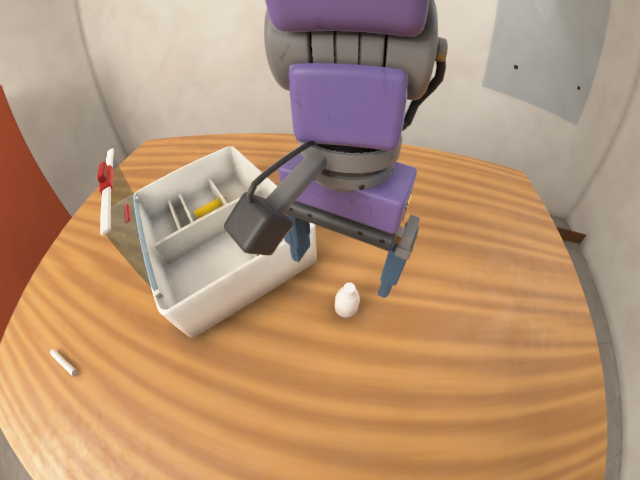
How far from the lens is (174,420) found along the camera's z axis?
259mm

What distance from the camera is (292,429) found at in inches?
10.52

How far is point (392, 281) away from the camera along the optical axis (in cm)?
22.7

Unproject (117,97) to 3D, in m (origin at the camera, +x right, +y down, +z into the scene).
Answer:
(-1.794, -1.263, 1.482)

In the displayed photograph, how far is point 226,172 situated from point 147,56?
1714 millimetres

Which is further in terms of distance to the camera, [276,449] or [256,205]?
[276,449]

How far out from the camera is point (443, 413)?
26.8 centimetres

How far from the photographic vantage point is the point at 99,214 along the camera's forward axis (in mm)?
555

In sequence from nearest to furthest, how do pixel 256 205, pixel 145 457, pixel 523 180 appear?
pixel 256 205 → pixel 145 457 → pixel 523 180

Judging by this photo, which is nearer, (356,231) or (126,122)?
(356,231)

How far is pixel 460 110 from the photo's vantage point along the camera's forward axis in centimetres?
126.9

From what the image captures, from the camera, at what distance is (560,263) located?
41.8 cm

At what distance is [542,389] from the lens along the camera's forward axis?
0.839ft

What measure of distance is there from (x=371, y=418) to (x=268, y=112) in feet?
5.690

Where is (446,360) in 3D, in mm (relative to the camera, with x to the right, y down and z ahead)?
(191, 182, 320)

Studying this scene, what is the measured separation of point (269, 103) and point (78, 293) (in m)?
1.529

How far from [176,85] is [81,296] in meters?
1.721

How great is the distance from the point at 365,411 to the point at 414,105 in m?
0.346

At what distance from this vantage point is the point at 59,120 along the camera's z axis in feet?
3.616

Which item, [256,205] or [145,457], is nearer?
[256,205]

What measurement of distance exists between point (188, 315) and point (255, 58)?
1.565 metres

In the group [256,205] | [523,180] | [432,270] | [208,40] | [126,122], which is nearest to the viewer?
[256,205]

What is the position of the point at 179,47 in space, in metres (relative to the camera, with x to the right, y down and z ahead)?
(-0.958, -1.313, 1.187)
